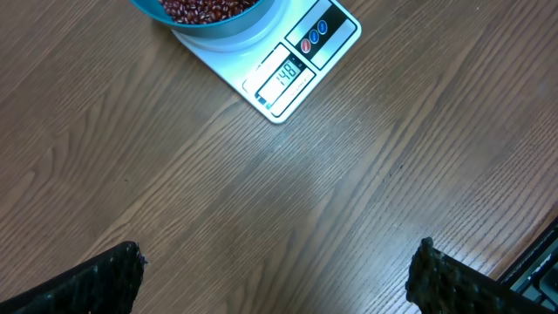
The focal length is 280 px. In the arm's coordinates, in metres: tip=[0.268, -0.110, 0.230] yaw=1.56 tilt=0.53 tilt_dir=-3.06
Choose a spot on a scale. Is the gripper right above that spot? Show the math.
Scale: pixel (292, 64)
Going straight down, the gripper lands at: (289, 200)
Gap right in the image ≈ 0.002 m
Gap up in the image ≈ 0.154 m
Image right, in the arm's axes = (cos(yaw), sin(yaw)) = (cos(1.56), sin(1.56)) = (0.011, 1.000)
Image up, in the arm's axes = (-sin(yaw), cos(yaw)) = (-1.000, 0.011)
Move = gap right × image right + gap up × image up = 0.002 × (0.011, 1.000) + 0.154 × (-1.000, 0.011) = (-0.154, 0.004) m
New position = tip + move = (0.268, -0.110) + (-0.154, 0.004) = (0.114, -0.106) m
Distance to move = √((-0.154)² + 0.004²) = 0.154 m
Lined up (within 0.02 m)? 0.154 ≥ 0.02, so no
